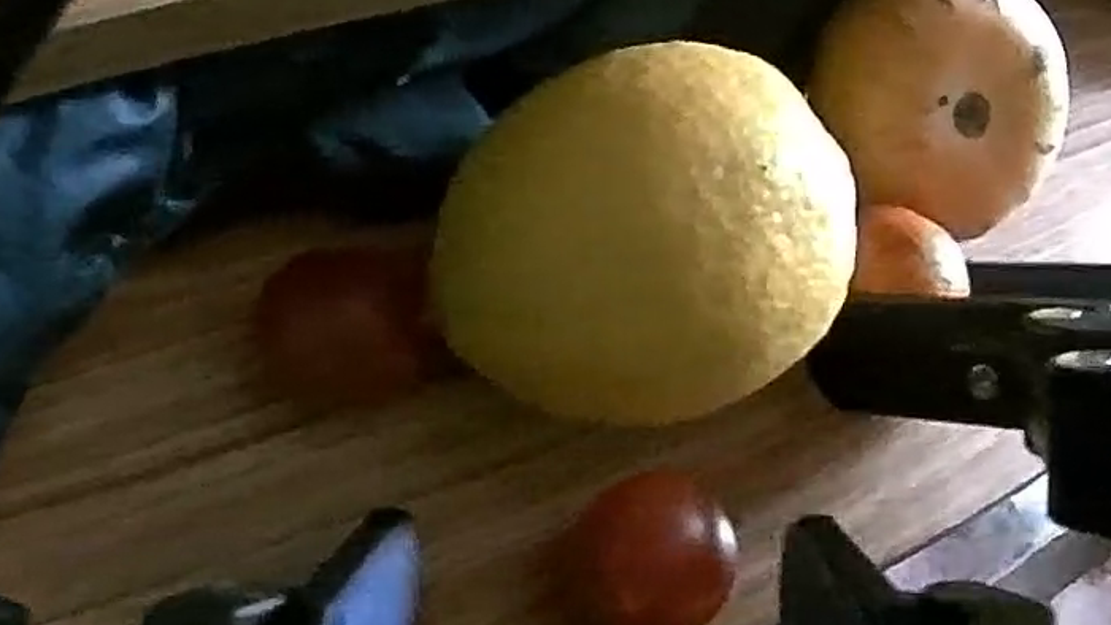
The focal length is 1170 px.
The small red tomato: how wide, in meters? 0.024
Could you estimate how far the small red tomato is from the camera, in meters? 0.158
